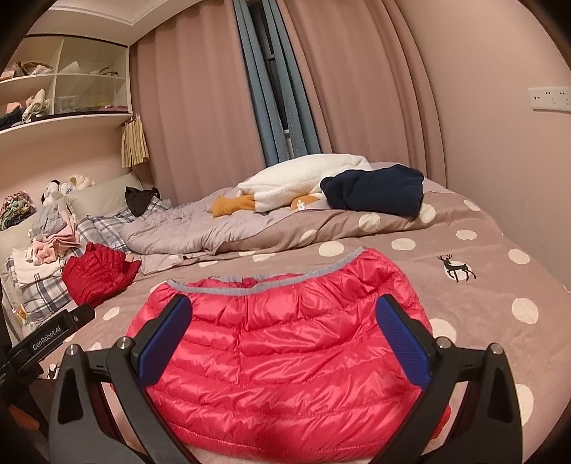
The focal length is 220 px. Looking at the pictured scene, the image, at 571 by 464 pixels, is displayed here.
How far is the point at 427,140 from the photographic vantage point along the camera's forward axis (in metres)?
1.16

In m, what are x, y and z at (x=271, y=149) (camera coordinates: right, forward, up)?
(-0.095, 1.365, 0.553)

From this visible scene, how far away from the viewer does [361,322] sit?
8.05 inches

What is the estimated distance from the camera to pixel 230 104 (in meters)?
1.30

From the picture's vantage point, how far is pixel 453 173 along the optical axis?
1.13 m

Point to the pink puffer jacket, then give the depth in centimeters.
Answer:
(286, 350), 19.7 centimeters

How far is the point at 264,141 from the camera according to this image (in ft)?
4.45

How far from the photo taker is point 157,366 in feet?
0.22

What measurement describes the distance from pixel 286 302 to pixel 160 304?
0.653ft

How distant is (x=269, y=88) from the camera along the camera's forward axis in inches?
47.75

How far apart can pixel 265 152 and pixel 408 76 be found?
1.14 metres

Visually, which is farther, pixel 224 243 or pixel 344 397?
pixel 224 243

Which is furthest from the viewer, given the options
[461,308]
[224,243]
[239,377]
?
[224,243]

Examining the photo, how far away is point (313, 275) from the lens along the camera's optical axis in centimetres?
24.9

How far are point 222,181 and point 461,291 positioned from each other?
1546mm

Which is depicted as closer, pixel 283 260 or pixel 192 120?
pixel 283 260

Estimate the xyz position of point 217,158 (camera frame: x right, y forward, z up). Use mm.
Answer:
(-494, 1471, 541)

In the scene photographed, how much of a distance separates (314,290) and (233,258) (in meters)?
0.47
